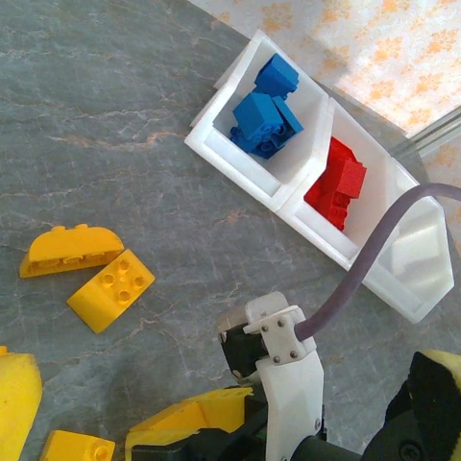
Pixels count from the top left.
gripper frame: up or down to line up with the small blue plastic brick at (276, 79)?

up

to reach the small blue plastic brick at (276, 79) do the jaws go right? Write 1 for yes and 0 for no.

1

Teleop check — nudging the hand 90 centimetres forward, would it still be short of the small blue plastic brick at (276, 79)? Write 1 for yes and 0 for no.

0

